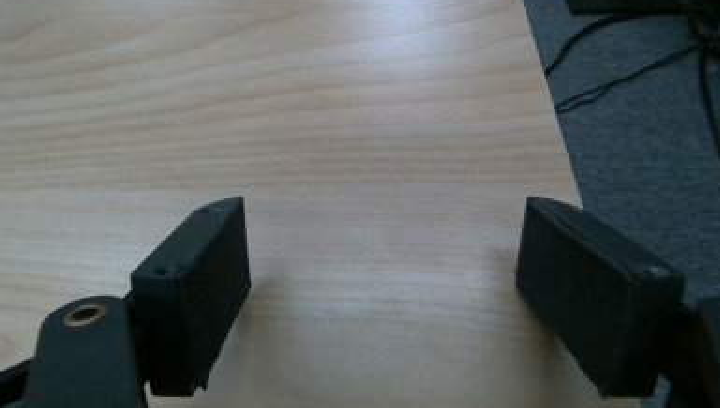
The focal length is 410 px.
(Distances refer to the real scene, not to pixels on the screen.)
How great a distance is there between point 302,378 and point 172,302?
0.046m

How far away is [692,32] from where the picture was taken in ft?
3.604

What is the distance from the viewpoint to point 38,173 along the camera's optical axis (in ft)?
0.425

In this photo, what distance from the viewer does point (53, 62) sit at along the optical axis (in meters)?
0.156

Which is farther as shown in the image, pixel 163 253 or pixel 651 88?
pixel 651 88

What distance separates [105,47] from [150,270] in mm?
139

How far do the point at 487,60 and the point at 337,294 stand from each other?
0.328 ft

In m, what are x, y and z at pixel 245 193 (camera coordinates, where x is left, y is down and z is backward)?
(0.035, -0.003, -0.123)

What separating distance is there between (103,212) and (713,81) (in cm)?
134.7

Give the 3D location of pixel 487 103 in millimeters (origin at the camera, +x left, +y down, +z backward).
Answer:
(-43, -34, -137)

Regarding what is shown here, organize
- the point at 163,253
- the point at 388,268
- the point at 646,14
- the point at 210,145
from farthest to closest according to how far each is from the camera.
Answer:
the point at 646,14
the point at 210,145
the point at 388,268
the point at 163,253

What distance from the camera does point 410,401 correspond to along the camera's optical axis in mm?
94

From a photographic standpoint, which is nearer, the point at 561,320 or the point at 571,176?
the point at 561,320

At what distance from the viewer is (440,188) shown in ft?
0.399

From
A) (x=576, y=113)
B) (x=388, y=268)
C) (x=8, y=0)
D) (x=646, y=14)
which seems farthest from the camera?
(x=646, y=14)

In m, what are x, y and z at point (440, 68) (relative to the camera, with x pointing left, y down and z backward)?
(-0.029, -0.049, -0.146)

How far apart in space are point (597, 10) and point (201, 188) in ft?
4.446

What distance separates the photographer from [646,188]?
884 mm

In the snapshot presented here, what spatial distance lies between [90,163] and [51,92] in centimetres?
4.3

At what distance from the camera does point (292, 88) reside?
0.144 m

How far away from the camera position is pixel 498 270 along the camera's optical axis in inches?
4.28

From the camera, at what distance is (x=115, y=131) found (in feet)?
0.449

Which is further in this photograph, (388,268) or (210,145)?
(210,145)
